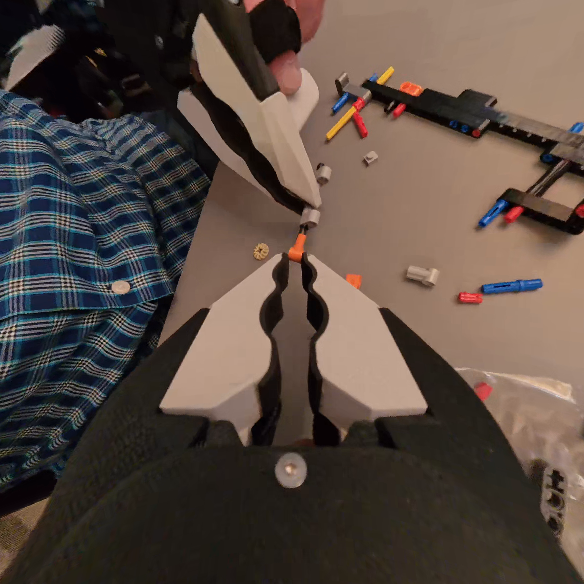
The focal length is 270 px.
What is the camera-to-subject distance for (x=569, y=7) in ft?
0.540

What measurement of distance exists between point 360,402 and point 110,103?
209.8cm

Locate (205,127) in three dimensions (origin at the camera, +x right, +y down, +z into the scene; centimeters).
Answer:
(-5.2, -10.0, 16.3)

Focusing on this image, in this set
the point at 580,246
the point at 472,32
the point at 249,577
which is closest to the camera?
the point at 249,577

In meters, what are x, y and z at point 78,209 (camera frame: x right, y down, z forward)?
(-0.137, -0.054, 0.174)

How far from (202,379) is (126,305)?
0.140 meters

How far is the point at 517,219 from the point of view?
14.4 centimetres

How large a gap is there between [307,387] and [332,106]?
212 millimetres

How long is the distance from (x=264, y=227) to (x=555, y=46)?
8.56 inches

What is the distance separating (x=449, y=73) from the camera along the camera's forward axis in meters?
0.186

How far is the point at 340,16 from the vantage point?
0.821 ft

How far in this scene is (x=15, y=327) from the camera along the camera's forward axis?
0.140 m

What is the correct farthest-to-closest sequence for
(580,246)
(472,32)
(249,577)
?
(472,32), (580,246), (249,577)

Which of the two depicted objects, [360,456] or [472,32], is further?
[472,32]

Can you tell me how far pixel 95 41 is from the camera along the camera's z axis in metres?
0.338

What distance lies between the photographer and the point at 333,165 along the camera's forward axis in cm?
20.3

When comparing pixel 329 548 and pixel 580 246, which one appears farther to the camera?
pixel 580 246

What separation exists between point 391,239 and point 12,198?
0.233 meters

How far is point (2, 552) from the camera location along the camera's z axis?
46.36 inches

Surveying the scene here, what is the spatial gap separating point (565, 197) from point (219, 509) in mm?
198

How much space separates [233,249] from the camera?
0.715 feet

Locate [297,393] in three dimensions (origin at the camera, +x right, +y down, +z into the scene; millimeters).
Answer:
(3, 60, 165)

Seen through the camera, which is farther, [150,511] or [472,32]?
[472,32]
